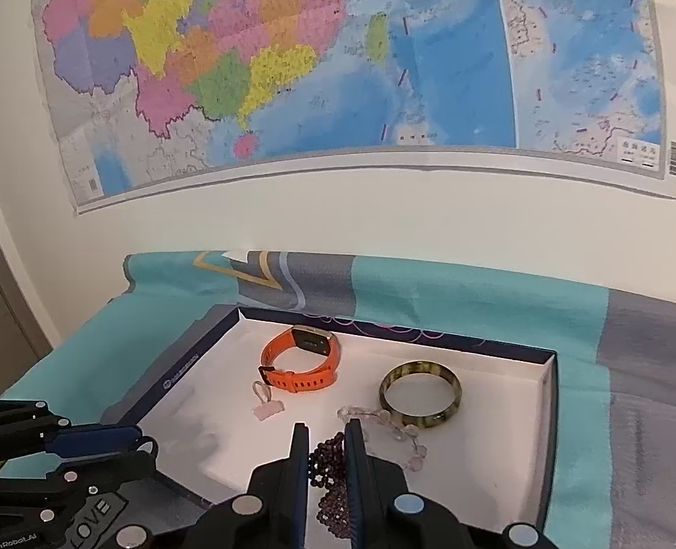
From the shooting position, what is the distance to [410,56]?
278 mm

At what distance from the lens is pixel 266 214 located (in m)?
0.430

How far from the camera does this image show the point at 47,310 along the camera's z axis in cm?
111.7

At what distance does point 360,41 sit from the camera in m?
0.288

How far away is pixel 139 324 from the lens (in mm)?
443

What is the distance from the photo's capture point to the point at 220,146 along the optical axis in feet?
1.349

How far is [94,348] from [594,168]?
585mm

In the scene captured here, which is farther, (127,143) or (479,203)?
(127,143)

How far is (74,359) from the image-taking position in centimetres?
39.2

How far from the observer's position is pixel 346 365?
304 mm

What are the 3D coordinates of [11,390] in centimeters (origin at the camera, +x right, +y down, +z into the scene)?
(-45.7, 13.5, 35.2)

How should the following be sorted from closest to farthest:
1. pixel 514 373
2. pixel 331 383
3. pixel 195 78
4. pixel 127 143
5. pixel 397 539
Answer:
pixel 397 539, pixel 514 373, pixel 331 383, pixel 195 78, pixel 127 143

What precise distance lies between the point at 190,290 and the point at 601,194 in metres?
0.515

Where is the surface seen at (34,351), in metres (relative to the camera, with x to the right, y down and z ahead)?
(-1.194, 0.242, 1.085)

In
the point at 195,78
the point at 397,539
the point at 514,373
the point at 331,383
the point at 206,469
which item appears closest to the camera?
the point at 397,539

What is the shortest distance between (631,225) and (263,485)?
1.098 ft

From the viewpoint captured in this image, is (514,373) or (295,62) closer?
(514,373)

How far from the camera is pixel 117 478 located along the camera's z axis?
5.67 inches

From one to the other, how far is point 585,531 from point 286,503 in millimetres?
194

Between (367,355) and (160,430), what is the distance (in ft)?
0.617

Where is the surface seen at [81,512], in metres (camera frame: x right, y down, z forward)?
(-0.201, 0.174, 0.193)

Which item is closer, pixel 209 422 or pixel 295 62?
pixel 209 422

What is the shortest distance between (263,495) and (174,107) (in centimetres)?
47.1
